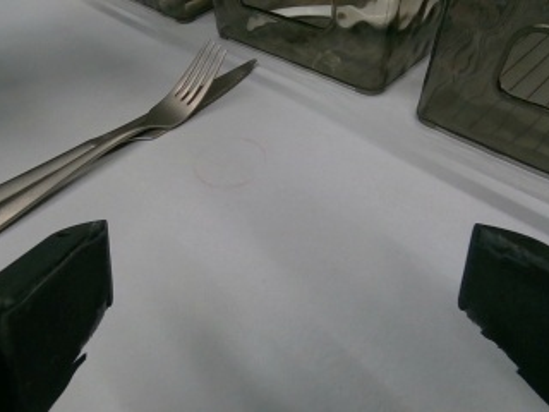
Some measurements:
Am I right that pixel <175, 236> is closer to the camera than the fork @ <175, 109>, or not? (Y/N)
Y
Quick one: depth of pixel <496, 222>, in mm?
About 164mm from the camera.
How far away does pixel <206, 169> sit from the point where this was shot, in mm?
It's roughly 197mm from the lens.
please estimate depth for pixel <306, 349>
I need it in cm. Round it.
Roughly 13cm.
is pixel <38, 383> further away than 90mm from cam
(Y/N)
N
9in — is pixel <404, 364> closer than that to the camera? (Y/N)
Y
